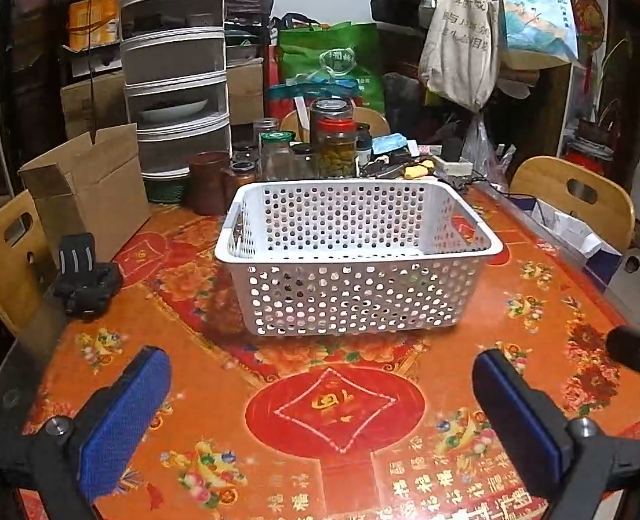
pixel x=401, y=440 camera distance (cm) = 30.1
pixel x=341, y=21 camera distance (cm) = 125.8
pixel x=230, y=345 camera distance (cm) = 40.2
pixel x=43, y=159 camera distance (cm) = 45.5
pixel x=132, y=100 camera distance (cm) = 60.3
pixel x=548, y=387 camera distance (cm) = 33.2
